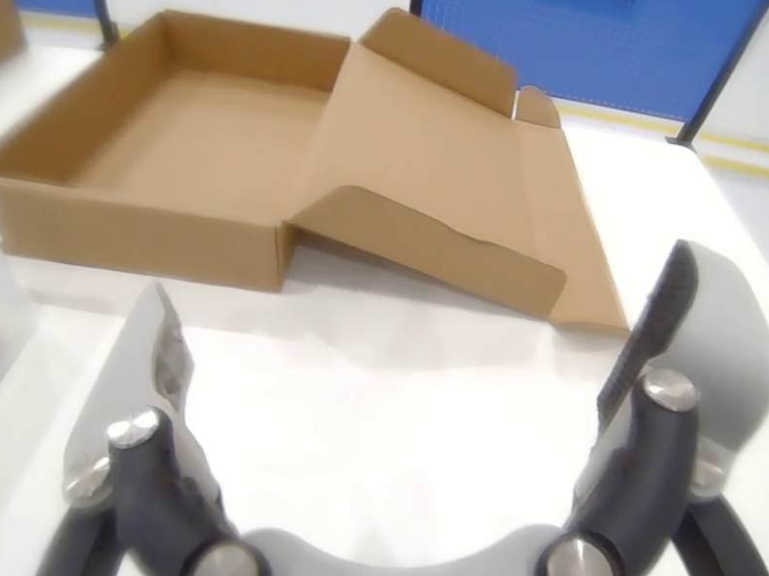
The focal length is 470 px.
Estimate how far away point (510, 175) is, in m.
0.46
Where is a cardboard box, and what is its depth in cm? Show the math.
Position in the image: (204, 141)
Opposite edges: (38, 115), (576, 179)
Size in pixels = sqrt((576 - 38)^2 + (179 - 115)^2) = 542 px
Real size ≈ 48.9 cm
Depth = focal length * real size / size in pixels = 470 * 48.9 / 542 = 42.4 cm
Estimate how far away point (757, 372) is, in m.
0.07
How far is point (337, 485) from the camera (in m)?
0.26
